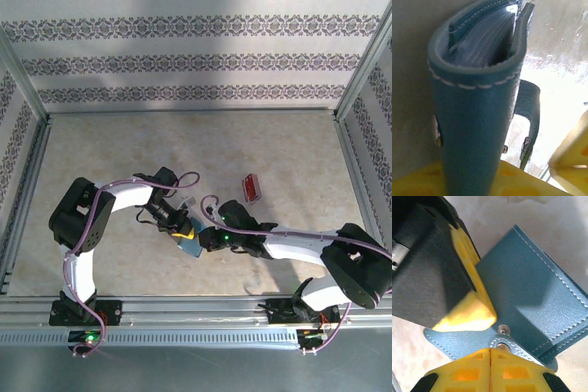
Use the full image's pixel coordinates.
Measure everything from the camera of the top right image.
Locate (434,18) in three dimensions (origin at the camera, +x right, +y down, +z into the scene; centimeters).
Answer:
(-1.8, -2.5, 7.7)

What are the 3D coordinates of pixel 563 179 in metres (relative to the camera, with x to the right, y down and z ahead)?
(0.028, 0.031, 0.100)

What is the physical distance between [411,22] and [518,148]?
135 mm

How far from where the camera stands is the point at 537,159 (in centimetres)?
23.8

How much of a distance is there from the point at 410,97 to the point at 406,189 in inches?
1.15

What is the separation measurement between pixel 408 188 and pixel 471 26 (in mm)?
53

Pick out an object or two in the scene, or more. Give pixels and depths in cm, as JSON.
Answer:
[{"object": "folded teal card holder", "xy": [475, 112], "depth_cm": 4.8}]

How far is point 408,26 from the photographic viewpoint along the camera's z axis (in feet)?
0.231

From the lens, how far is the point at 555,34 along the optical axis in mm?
154

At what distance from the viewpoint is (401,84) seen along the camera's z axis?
0.078m

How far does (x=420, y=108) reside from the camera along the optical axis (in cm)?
8.9

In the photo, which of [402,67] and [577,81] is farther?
[577,81]

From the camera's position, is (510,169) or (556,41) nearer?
(510,169)

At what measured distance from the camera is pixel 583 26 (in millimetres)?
185

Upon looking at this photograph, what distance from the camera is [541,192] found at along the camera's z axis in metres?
0.072

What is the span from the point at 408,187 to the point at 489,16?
0.197ft

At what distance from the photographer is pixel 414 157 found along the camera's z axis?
98 millimetres

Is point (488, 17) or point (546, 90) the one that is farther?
point (546, 90)
